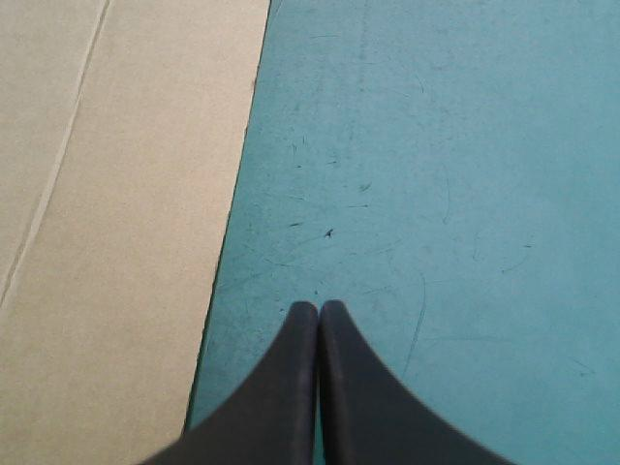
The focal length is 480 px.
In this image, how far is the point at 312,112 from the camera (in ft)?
0.908

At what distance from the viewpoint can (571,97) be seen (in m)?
0.276

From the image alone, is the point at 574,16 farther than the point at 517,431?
Yes

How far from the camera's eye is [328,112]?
0.908 feet

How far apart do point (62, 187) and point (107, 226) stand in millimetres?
35

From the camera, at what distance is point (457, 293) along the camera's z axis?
239mm

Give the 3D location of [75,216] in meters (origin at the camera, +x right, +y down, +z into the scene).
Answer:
(-0.124, 0.003, 0.255)

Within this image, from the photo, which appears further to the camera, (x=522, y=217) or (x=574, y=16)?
(x=574, y=16)

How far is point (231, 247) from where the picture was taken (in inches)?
9.83

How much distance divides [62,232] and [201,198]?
7.3 centimetres

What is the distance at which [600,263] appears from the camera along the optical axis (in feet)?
0.796

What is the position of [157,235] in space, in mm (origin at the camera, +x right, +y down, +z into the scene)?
(-79, 14, 251)

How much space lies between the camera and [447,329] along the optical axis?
23.3 cm

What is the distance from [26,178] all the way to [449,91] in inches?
9.52

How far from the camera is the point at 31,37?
0.975 feet

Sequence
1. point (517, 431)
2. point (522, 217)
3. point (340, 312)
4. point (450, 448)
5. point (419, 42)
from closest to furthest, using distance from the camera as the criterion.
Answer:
point (450, 448)
point (340, 312)
point (517, 431)
point (522, 217)
point (419, 42)

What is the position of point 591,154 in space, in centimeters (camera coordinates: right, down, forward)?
(15.4, -3.0, 26.4)

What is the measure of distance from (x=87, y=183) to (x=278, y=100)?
0.115 metres

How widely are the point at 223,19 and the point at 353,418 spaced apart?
0.921 feet

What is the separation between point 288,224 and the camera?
0.254m

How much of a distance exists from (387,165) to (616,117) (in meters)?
0.132

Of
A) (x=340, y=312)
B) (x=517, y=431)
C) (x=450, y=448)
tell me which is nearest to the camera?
(x=450, y=448)
